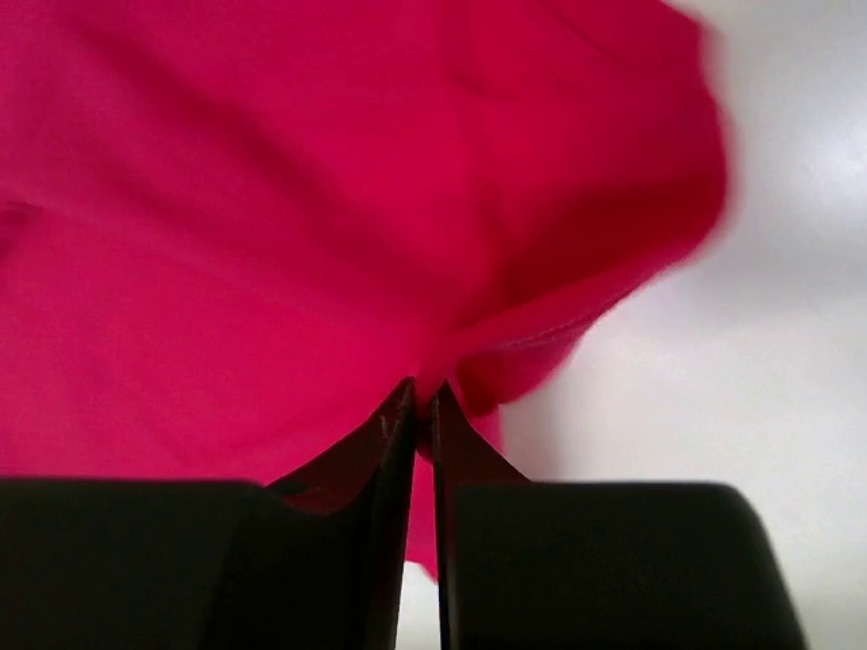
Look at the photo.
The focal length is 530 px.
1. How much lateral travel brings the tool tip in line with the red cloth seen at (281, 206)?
5.4 cm left.
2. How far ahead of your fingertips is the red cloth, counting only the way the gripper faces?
Something like 7.2 cm.
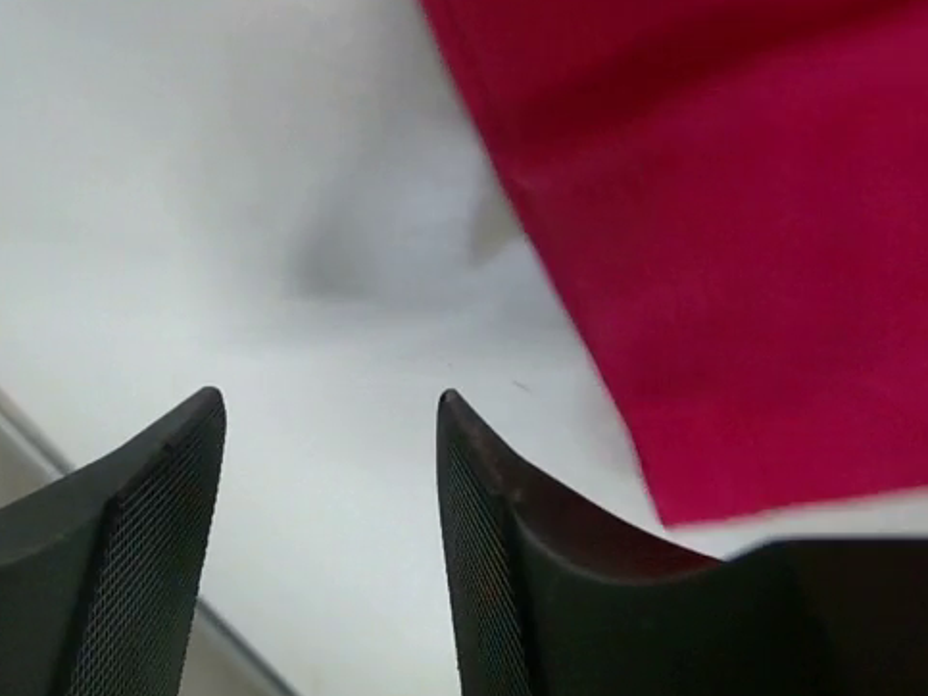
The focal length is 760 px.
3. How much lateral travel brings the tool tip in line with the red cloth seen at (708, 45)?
6.3 cm right.
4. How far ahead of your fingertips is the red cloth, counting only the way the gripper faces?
Something like 3.0 cm.
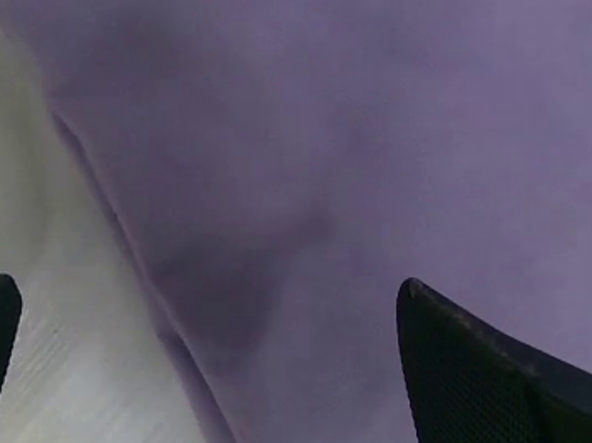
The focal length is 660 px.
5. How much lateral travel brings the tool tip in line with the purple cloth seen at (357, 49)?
3.7 cm right.
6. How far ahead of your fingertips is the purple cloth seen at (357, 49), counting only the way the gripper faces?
Something like 5.2 cm.
